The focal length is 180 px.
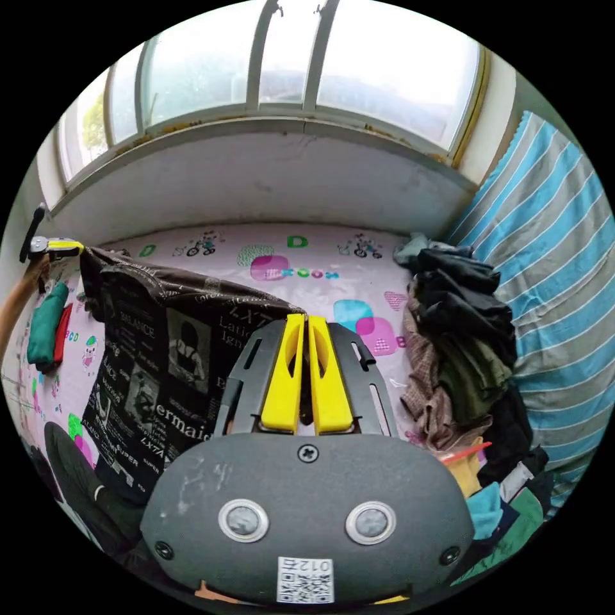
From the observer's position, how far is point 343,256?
0.71 m

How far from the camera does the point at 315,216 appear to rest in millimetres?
781

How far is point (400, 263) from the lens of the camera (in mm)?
741

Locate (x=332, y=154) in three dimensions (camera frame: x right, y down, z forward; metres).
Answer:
(0.098, -0.606, 0.527)

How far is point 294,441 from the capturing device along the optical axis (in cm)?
4.8

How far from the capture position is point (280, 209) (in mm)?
738

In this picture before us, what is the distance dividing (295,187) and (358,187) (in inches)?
10.72

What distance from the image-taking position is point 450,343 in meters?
0.40

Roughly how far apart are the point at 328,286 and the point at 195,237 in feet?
2.13

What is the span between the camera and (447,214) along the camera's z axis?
0.73m

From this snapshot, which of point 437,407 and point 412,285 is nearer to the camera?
point 437,407

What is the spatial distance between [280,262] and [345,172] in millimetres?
468

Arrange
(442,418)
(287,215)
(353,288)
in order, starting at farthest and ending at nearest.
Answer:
(287,215)
(353,288)
(442,418)

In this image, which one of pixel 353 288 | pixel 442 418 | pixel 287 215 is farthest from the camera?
pixel 287 215

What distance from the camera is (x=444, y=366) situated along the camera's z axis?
0.41m

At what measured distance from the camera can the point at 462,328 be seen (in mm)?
365

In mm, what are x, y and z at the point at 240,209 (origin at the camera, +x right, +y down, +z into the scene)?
(-306, -474, 713)

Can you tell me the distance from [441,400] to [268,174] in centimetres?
96.3

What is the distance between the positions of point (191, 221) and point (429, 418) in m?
1.19

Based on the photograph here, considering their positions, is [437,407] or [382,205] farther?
[382,205]

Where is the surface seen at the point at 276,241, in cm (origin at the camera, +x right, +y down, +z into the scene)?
(-13.0, -30.4, 71.7)

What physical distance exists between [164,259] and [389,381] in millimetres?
961

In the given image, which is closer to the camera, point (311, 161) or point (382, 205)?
point (311, 161)
